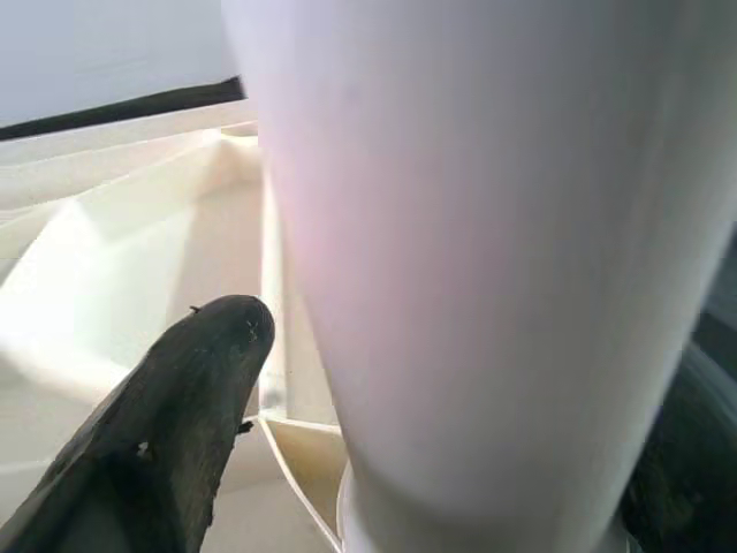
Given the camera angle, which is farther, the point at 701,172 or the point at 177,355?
the point at 177,355

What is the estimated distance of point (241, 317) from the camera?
0.08 metres

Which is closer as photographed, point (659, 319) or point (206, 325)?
point (659, 319)

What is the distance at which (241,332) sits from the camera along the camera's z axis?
82mm

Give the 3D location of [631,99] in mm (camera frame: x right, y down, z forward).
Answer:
(19, -12, 33)

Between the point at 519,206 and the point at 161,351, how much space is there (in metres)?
0.06

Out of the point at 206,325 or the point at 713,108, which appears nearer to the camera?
the point at 713,108

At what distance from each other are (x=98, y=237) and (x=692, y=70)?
0.932ft

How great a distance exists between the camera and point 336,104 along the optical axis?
0.04 metres

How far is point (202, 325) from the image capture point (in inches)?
3.07

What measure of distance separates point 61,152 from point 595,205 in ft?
1.34

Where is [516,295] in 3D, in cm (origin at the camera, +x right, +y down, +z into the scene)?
(1.2, 0.2, 3.8)

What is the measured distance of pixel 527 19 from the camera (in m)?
0.03

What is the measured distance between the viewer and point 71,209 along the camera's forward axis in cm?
28.0

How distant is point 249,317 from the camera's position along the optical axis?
8.6 centimetres

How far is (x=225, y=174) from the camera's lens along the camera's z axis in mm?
299
